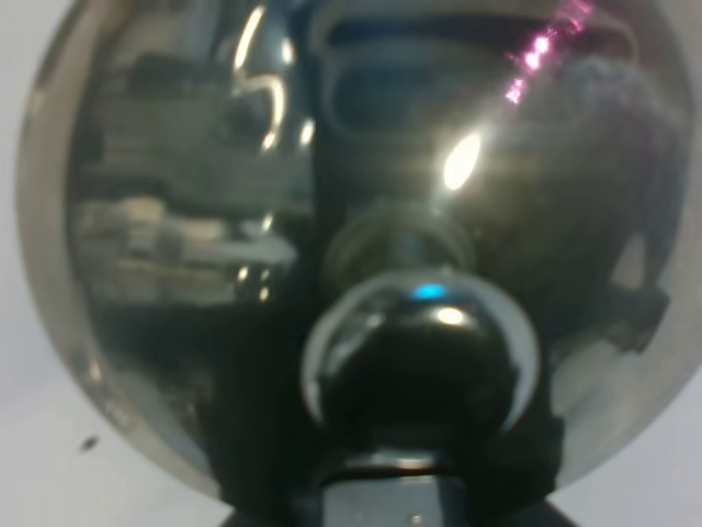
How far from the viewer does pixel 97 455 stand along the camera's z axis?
8.81 inches

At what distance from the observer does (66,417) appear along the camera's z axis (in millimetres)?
209

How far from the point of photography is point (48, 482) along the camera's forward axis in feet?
0.698

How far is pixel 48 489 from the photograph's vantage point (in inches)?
8.43

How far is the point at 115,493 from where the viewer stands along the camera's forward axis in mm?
237

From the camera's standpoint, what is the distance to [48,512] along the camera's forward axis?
8.56 inches

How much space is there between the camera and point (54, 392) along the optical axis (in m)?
0.202

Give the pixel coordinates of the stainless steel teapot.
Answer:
(197, 187)

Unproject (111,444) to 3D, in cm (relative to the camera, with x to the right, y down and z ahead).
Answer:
(-8.1, 6.0, 22.6)

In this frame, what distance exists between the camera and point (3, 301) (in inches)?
7.03
